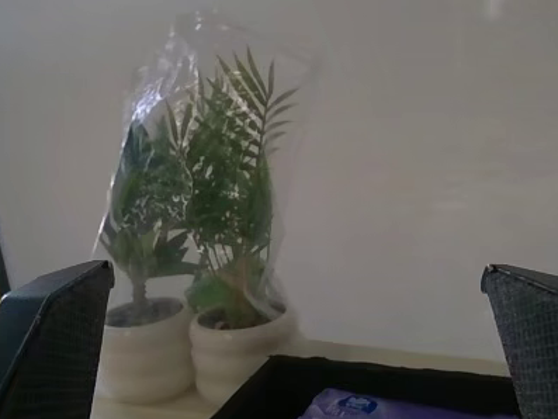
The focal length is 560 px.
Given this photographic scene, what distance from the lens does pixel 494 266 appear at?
10.6 centimetres

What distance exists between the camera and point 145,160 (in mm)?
519

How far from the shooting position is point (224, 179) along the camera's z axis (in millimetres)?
481

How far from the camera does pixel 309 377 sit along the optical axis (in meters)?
0.405

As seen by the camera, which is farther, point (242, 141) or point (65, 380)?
point (242, 141)

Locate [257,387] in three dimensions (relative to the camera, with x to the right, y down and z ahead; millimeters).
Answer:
(-15, 126, 385)

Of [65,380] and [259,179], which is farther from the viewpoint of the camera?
[259,179]

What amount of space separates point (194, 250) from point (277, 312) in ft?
0.321

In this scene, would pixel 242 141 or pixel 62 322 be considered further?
pixel 242 141

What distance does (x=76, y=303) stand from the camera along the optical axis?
80mm

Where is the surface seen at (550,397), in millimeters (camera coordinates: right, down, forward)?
(40, 28, 84)

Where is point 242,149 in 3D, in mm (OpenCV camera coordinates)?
(-32, -51, 485)

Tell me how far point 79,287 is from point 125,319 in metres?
0.480

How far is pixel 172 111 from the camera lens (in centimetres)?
50.5

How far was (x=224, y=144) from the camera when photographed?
0.483m

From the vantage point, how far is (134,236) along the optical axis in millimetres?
530

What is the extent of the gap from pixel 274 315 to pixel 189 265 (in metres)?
0.093

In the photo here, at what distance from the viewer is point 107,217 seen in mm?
551

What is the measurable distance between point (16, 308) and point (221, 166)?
0.414 m

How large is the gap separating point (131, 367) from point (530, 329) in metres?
0.467

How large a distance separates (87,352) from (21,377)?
2.3cm
